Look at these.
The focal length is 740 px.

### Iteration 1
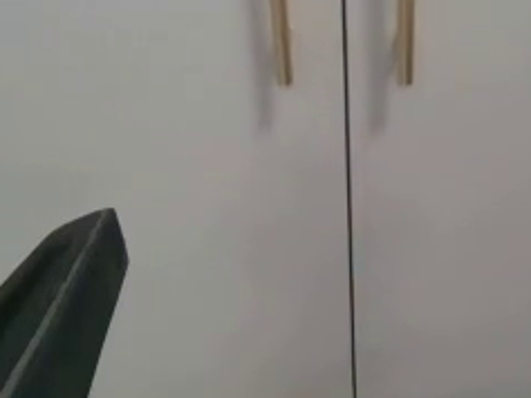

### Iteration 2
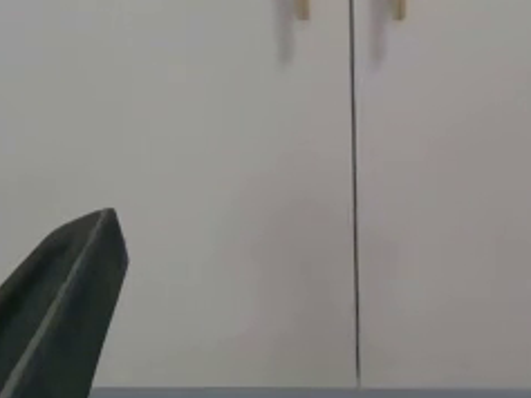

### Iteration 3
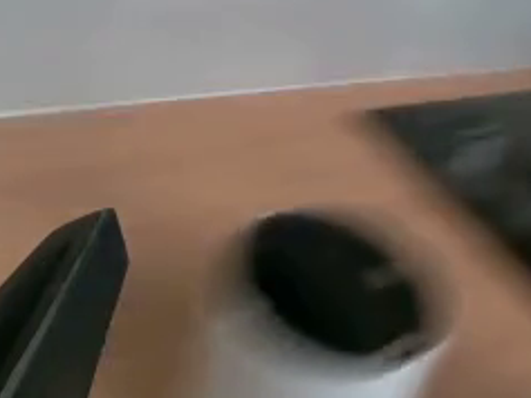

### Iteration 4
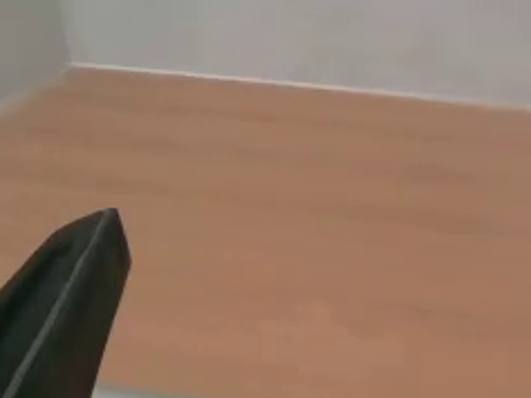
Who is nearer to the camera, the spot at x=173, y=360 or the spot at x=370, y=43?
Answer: The spot at x=173, y=360
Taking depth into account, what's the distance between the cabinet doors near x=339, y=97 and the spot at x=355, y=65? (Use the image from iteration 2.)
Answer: 35 mm
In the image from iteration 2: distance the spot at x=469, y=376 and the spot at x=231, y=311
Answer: 310 mm
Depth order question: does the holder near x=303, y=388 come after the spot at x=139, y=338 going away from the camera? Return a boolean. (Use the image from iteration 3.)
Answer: False
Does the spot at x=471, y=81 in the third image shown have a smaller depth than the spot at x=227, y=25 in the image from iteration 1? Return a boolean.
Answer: False
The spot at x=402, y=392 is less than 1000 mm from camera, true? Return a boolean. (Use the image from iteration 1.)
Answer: True
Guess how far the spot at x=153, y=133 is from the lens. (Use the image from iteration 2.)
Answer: 753 mm
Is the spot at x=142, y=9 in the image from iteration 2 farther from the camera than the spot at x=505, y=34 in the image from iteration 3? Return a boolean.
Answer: False
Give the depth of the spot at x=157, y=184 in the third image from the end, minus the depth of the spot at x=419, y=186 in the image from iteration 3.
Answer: -151 mm
